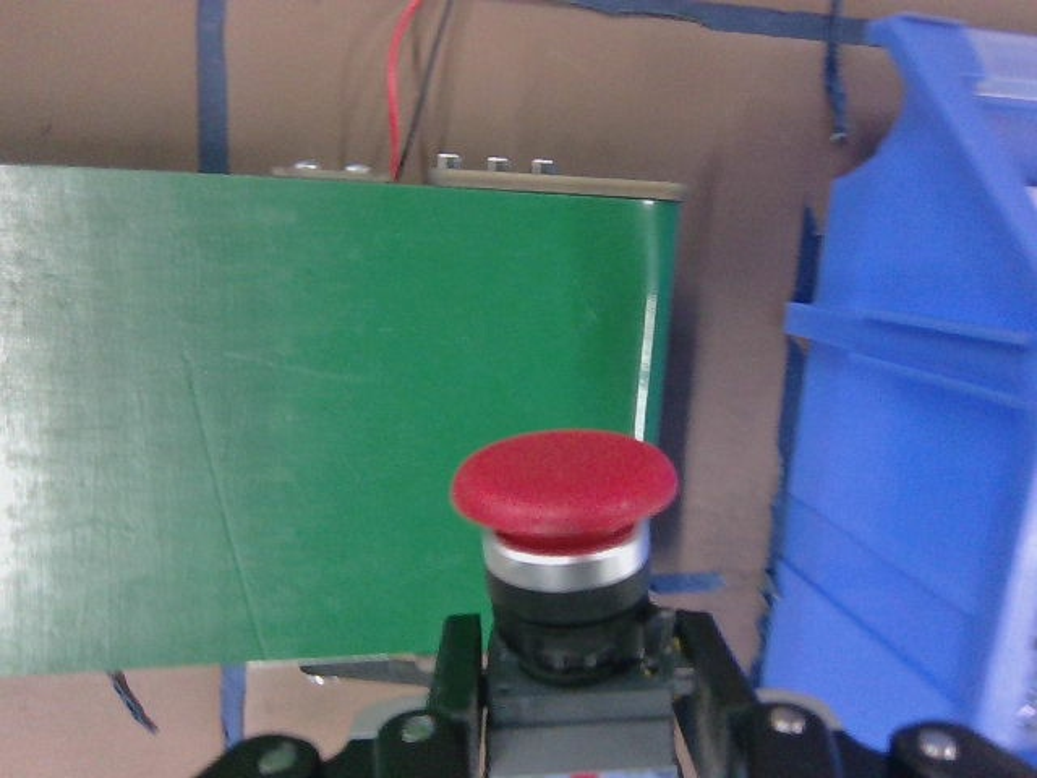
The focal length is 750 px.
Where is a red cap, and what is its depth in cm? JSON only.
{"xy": [567, 490], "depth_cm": 13.0}
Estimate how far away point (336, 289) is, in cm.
22.4
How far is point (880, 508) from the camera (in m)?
0.271
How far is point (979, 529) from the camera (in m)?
0.220
